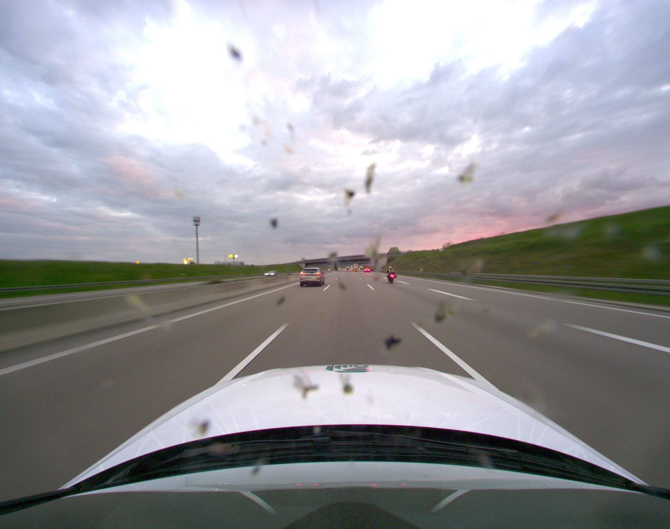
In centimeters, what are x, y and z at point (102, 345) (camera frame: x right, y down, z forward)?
(-499, 173, 580)

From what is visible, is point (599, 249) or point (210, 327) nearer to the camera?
point (210, 327)

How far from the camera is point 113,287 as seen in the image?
32.0m

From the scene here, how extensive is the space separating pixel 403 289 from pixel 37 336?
1700cm

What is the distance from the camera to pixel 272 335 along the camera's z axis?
6332 mm

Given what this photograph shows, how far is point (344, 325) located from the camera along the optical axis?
719 centimetres

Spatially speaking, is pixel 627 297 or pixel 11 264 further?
pixel 11 264

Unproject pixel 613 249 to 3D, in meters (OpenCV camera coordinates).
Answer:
(17.34, -0.92, 15.65)

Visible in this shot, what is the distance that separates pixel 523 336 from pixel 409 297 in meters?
7.81

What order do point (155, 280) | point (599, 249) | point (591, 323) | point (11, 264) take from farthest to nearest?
point (155, 280), point (11, 264), point (599, 249), point (591, 323)

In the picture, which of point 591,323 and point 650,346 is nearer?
point 650,346

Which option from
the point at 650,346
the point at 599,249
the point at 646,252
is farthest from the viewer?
the point at 599,249

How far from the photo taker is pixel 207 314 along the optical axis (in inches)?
383

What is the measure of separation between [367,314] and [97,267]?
4100cm

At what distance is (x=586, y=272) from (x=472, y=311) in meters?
12.6

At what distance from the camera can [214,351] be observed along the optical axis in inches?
203

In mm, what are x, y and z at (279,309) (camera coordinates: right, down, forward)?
(-2156, 1769, 10346)

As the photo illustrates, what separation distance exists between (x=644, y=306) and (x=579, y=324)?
5044mm

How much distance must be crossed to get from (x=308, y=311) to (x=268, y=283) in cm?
1299

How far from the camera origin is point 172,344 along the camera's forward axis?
18.8 ft

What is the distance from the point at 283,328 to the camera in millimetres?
7098

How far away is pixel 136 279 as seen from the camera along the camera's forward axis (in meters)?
37.6

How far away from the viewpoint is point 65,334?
20.6 ft
